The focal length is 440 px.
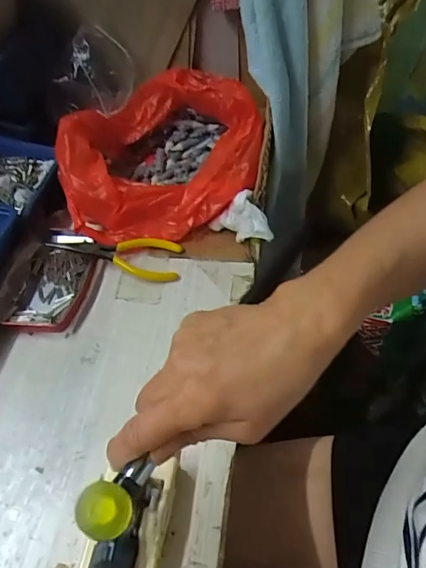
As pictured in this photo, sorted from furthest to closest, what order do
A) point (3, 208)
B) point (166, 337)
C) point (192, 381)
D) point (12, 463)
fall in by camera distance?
point (3, 208), point (166, 337), point (12, 463), point (192, 381)

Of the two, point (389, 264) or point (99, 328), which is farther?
point (99, 328)

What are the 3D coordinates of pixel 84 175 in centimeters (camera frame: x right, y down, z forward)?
(-12.7, -10.7, 43.4)

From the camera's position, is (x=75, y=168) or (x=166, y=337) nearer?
(x=166, y=337)

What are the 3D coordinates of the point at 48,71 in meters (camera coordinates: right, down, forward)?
(-0.186, -0.240, 0.495)

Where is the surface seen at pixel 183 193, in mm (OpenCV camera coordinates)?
(-29, -90, 439)

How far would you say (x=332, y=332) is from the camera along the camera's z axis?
22.9cm

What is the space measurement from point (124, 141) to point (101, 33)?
0.14 meters

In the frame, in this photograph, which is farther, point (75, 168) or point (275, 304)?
point (75, 168)

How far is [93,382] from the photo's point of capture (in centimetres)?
36.0

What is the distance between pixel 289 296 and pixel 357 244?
0.07m

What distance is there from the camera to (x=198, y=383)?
0.21 meters

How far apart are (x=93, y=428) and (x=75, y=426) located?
14 millimetres

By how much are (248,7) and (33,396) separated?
398mm

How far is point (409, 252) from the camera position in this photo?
273 millimetres

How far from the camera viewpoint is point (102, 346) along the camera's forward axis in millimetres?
384

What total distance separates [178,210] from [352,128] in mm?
296

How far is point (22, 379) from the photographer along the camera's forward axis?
36.6 cm

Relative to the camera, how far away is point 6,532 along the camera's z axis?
292 millimetres

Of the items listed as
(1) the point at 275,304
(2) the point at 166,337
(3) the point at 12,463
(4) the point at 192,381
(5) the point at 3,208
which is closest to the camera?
(4) the point at 192,381

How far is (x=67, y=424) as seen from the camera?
33.8cm

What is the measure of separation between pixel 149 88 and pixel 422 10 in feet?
1.07

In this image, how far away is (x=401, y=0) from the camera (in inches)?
19.75
